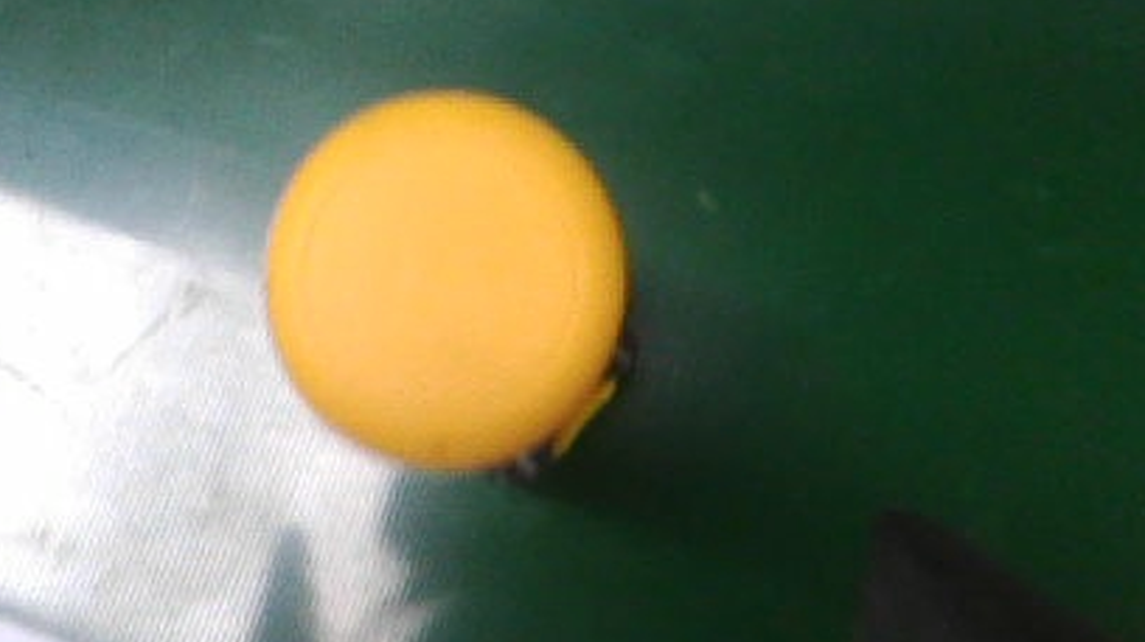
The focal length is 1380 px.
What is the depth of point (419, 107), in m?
0.135
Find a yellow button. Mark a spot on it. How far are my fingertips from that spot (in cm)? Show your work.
Where the fingertips would meet: at (430, 637), depth ≈ 11.7 cm
Yellow button: at (444, 248), depth ≈ 12.9 cm
Forward = object depth − fingertip depth = 12.9 − 11.7 = 1.2 cm
Right of the fingertips ≈ 0.2 cm
Down from the fingertips ≈ -3.3 cm
Total distance = √(forward² + right² + down²) = √(1.2² + 0.2² + (-3.3)²) = 3.5 cm
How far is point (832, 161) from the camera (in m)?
0.213
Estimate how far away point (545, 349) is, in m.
0.126
